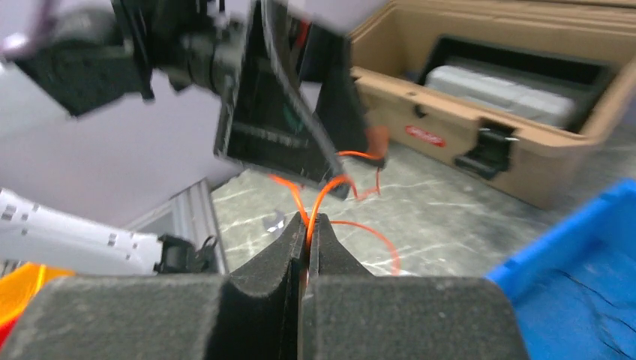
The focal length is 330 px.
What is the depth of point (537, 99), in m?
0.430
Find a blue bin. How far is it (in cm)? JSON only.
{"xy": [566, 281], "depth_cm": 41.2}
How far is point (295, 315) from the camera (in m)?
0.062
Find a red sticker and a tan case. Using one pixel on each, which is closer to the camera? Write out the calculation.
Red sticker: at (420, 134), depth ≈ 56.0 cm
Tan case: at (586, 29), depth ≈ 45.3 cm
Comparison: 45.3 < 56.0
Answer: tan case
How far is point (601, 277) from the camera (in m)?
0.404
